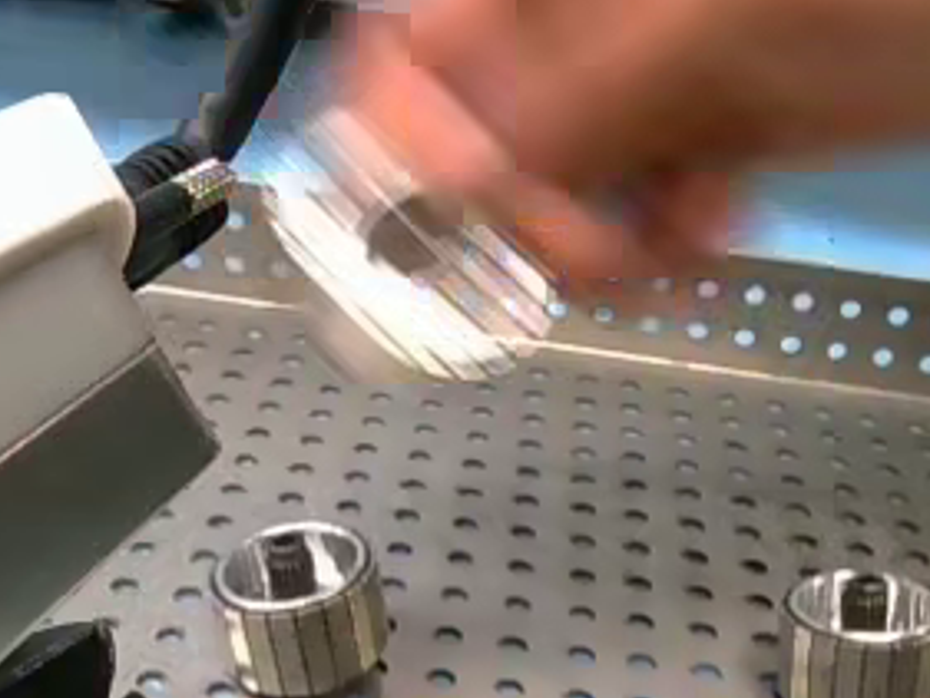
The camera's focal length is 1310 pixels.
(1) How far does the camera sit from the metal roller near [296, 590] (m)? Round it.
Solution: 0.26
(2) check: width of the metal roller near [296, 590] < 0.01 m?
Solution: no
